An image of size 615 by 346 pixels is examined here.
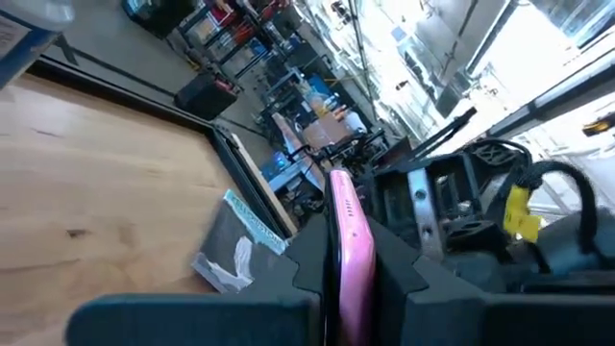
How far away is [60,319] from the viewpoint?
227mm

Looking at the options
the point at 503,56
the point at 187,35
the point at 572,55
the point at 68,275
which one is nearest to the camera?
the point at 68,275

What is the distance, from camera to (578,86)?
6.672ft

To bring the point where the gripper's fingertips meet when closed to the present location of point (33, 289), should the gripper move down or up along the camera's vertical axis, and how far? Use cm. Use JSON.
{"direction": "down", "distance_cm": 6.4}

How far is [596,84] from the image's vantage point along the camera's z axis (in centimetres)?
189.9

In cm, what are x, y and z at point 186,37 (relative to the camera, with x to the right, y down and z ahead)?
(-184.3, -208.4, 464.7)

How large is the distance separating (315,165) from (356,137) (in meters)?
0.862

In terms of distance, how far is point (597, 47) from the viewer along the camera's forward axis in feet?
7.055

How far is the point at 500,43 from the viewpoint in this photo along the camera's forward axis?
3248 millimetres

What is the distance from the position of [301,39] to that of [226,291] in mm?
5150

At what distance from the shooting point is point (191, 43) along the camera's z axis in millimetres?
4664

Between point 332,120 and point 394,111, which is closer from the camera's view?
point 332,120

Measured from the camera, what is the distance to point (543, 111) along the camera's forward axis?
2562 mm

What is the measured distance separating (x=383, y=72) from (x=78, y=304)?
5169 millimetres

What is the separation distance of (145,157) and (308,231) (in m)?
0.431

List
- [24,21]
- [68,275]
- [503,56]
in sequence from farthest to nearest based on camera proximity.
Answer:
[503,56] → [68,275] → [24,21]

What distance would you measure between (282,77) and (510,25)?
10.319 ft

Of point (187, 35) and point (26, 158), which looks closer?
point (26, 158)

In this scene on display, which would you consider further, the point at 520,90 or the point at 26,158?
the point at 520,90

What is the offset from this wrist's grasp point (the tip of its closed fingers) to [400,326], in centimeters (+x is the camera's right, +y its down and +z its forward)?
(0.8, 1.1, -4.8)

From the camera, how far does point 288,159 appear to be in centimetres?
258.5

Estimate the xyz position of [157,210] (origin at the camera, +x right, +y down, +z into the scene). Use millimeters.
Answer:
(-194, 45, 395)

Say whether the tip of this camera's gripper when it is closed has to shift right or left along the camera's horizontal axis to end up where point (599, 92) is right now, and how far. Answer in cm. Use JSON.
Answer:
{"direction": "right", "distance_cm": 182.3}

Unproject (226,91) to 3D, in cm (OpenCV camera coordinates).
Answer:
(-88.1, -88.8, 329.1)

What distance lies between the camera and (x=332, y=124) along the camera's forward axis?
10.043ft

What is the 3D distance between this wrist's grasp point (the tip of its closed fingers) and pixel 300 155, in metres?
2.363
